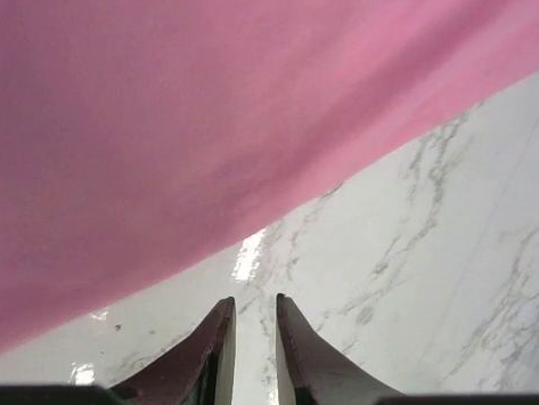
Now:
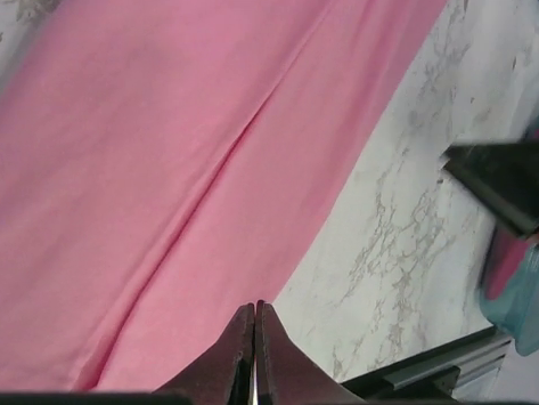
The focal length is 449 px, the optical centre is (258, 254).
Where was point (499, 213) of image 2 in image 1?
out of view
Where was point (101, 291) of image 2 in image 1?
hidden
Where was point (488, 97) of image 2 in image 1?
out of view
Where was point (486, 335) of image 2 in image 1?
out of view
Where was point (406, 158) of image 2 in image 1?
out of view
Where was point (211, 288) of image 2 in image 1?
hidden
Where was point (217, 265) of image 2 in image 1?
hidden
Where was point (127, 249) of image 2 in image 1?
hidden
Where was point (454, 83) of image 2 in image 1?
out of view
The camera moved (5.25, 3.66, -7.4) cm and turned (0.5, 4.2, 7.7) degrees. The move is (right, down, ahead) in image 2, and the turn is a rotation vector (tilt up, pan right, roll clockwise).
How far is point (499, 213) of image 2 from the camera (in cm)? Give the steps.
In image 1: out of view, so can't triangulate
Depth ~ 32.6 cm
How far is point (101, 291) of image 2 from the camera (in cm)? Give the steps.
In image 1: hidden, so can't triangulate
Depth ~ 26.9 cm
